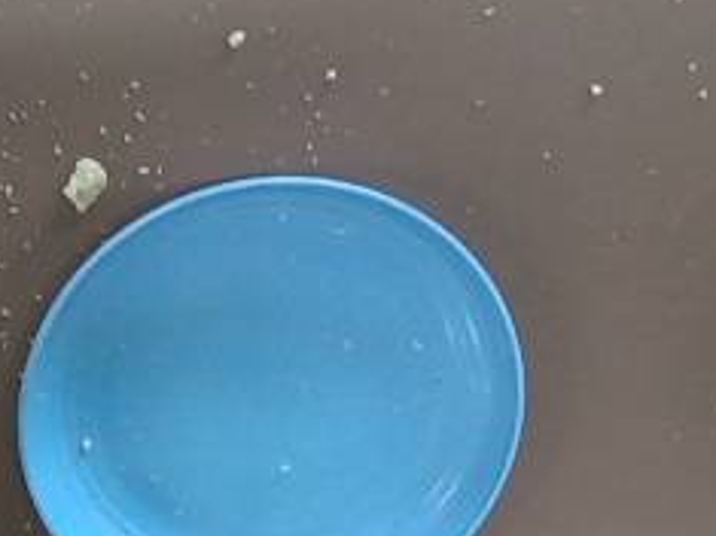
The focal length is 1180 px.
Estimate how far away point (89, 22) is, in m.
0.412
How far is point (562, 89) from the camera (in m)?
0.437
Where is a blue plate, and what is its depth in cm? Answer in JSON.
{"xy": [272, 409], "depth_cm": 47.8}
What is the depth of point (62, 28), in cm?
41.2
